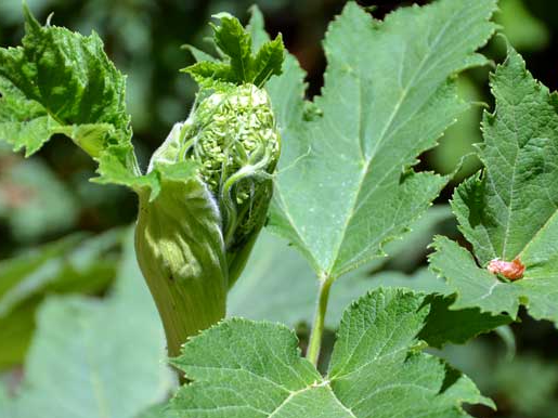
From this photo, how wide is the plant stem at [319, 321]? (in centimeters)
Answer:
Approximately 0.4 cm.
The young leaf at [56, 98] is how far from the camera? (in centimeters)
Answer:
58.9 cm, roughly.
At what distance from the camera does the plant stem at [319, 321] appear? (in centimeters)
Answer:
Looks like 67.0 cm.
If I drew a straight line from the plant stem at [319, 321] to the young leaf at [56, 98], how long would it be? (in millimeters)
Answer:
roughly 166 mm
